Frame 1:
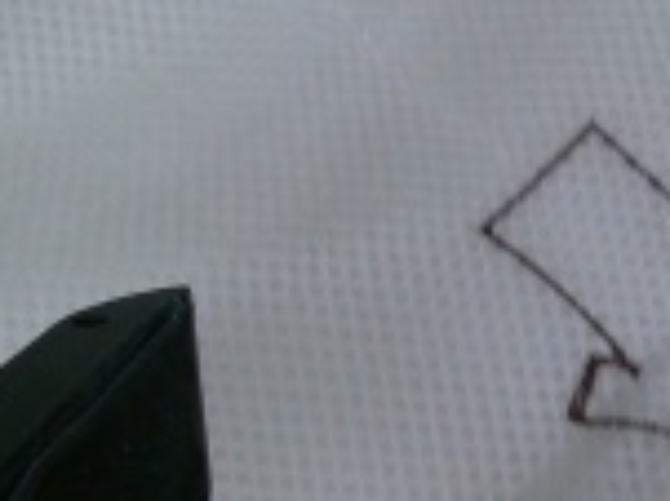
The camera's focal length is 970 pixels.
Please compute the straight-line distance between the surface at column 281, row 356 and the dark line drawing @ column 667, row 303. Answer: about 8.0 cm
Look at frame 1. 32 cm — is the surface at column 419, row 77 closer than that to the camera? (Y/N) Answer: Y
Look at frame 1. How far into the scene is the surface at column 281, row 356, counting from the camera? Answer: about 20.1 cm
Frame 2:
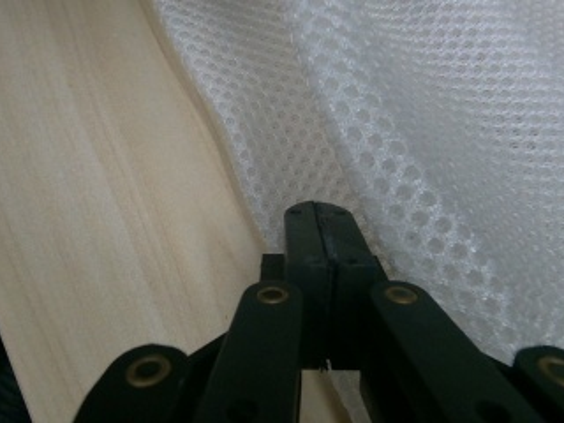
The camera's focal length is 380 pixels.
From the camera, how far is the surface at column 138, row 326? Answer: about 10.9 cm
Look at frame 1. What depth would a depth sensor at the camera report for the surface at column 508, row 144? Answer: about 21.1 cm
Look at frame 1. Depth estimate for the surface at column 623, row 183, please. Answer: about 20.3 cm
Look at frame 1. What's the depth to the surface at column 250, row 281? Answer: about 20.8 cm
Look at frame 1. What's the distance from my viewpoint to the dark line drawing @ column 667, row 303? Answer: about 19.1 cm
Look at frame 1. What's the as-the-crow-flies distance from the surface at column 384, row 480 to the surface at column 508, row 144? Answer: about 7.8 cm
